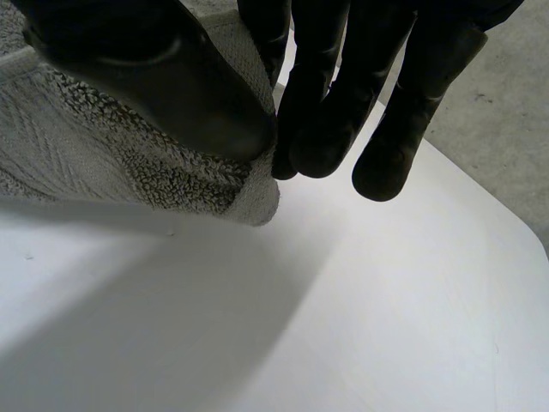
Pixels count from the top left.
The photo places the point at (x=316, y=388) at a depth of 16.1 centimetres.
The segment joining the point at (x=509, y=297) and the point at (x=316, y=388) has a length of 28.9 centimetres.
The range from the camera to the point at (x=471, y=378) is 22.6 centimetres.
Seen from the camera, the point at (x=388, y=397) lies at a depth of 17.9 centimetres.
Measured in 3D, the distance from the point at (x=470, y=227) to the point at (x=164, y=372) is 40.6 centimetres.
